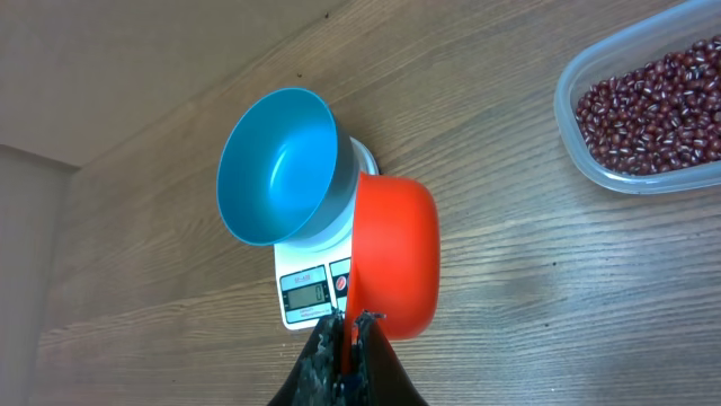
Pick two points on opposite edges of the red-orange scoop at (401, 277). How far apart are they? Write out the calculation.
Actual size ≈ 2.7 cm
Edge pixels: (351, 273), (438, 280)
Apparent size = √((438 − 351)² + (280 − 273)²) = 87 px
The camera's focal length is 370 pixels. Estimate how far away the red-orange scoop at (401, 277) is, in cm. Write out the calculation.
Depth = focal length × actual size ÷ apparent size = 370 × 2.7 ÷ 87 = 11.5 cm
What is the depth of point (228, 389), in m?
0.47
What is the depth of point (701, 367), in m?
0.25
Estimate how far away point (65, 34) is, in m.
0.53
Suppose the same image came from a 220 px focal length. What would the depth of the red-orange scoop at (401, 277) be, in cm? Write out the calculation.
Depth = focal length × actual size ÷ apparent size = 220 × 2.7 ÷ 87 = 6.8 cm
